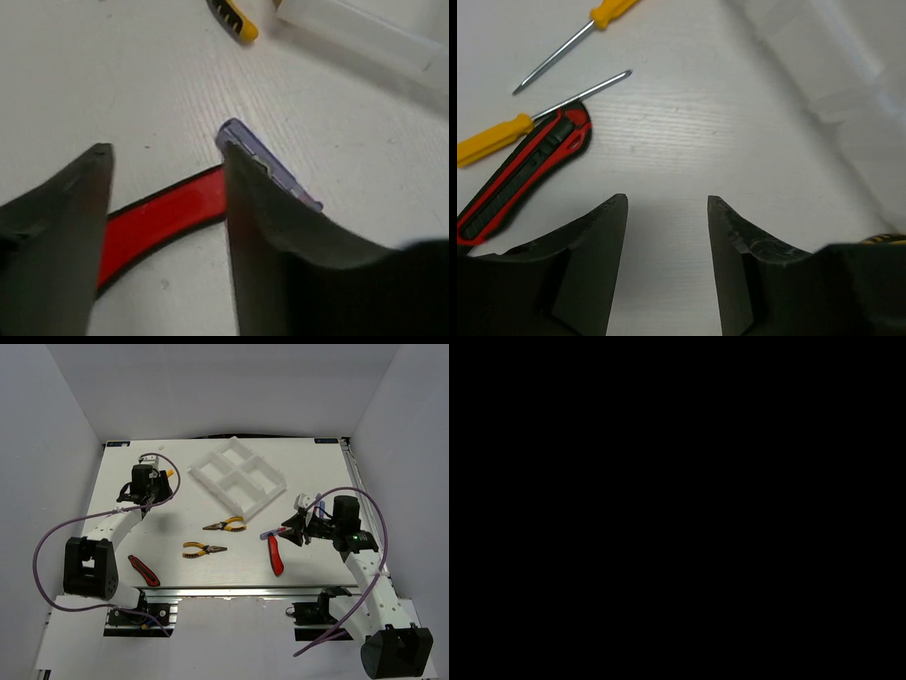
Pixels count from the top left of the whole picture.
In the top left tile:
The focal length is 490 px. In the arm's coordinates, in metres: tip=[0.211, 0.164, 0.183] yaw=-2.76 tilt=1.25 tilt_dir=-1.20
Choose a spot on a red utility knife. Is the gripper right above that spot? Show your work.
Red utility knife: pixel (162, 225)
Going straight down, the gripper lands at: (164, 217)
Error right in the picture ≈ -0.001 m
Error up in the picture ≈ -0.005 m
Picture right, in the arm's axes = (cos(yaw), sin(yaw)) = (cos(-2.76), sin(-2.76)) = (-0.928, -0.372)
Picture up, in the arm's axes = (-sin(yaw), cos(yaw)) = (0.372, -0.928)
Move = error right × picture right + error up × picture up = -0.001 × (-0.928, -0.372) + (-0.005) × (0.372, -0.928) = (-0.001, 0.005) m
Goal = tip + move = (0.211, 0.164) + (-0.001, 0.005) = (0.210, 0.169) m
Length of the move = √((-0.001)² + 0.005²) = 0.005 m
Lined up (within 0.02 m)? 0.005 < 0.02, so yes
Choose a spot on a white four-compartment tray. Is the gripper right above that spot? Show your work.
White four-compartment tray: pixel (371, 40)
Going straight down, the gripper lands at: (164, 217)
Error right in the picture ≈ 0.135 m
Error up in the picture ≈ 0.116 m
Picture right, in the arm's axes = (cos(yaw), sin(yaw)) = (cos(-2.76), sin(-2.76)) = (-0.928, -0.372)
Picture up, in the arm's axes = (-sin(yaw), cos(yaw)) = (0.372, -0.928)
Move = error right × picture right + error up × picture up = 0.135 × (-0.928, -0.372) + 0.116 × (0.372, -0.928) = (-0.082, -0.158) m
Goal = tip + move = (0.211, 0.164) + (-0.082, -0.158) = (0.129, 0.006) m
Length of the move = √((-0.082)² + (-0.158)²) = 0.178 m
Lined up (within 0.02 m)? 0.178 ≥ 0.02, so no
